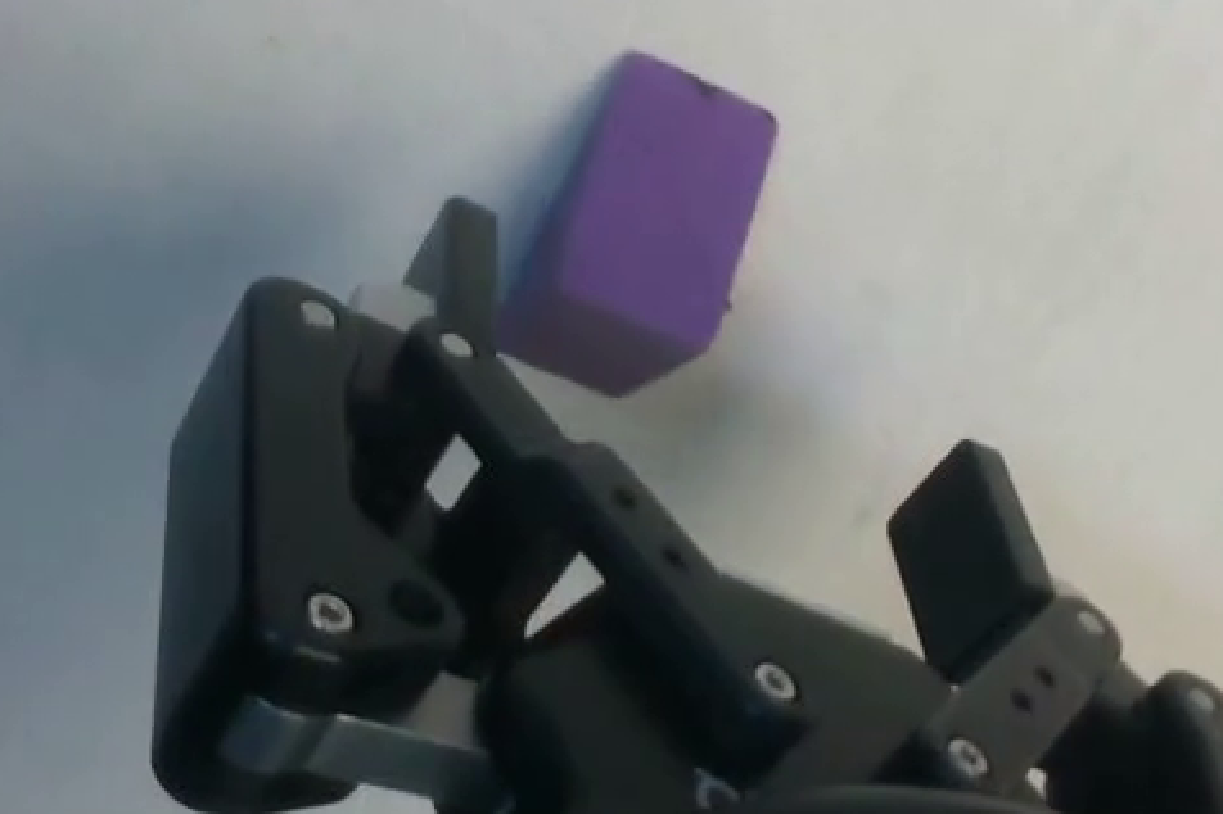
In camera coordinates, the block has a depth of 255 mm.
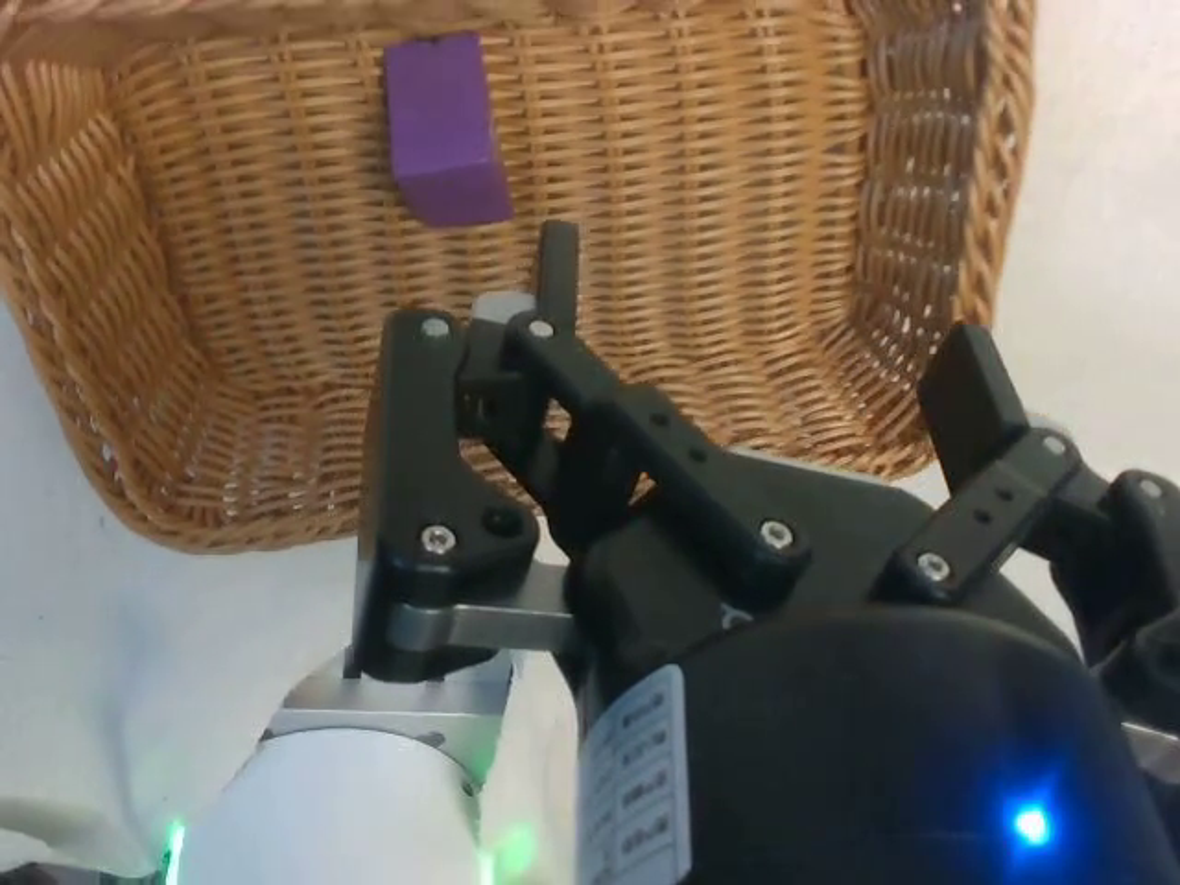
In camera coordinates, the wicker basket has a depth of 390 mm.
